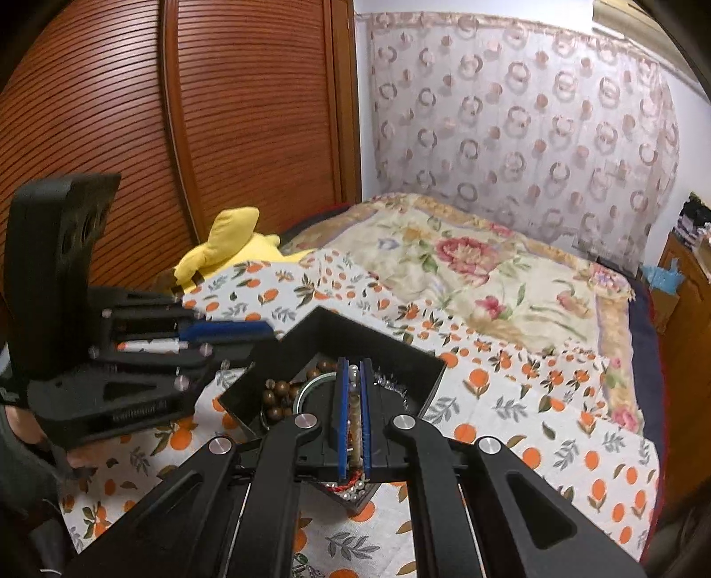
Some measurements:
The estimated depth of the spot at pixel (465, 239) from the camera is 1056 mm.
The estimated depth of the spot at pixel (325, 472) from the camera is 66 mm.
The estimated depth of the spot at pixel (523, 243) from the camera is 1001 mm.
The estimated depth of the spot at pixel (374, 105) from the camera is 1747 mm.
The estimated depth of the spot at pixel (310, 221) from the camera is 1124 mm.
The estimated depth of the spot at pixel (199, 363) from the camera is 115 mm.
